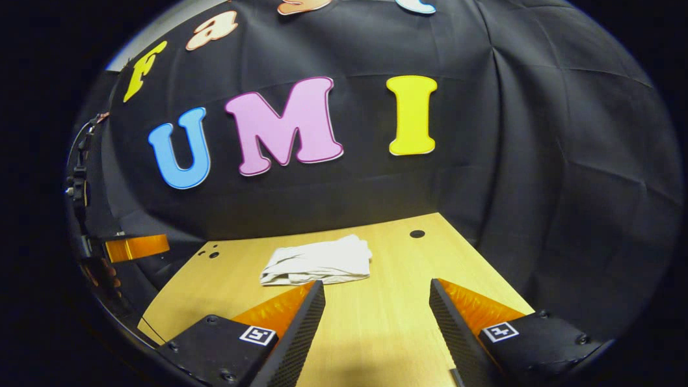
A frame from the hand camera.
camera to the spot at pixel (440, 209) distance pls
I'd say 79.5cm.
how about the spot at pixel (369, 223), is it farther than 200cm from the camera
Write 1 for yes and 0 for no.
0
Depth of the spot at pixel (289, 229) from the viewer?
It's 80.7cm away.
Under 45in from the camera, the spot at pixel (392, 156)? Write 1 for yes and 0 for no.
1
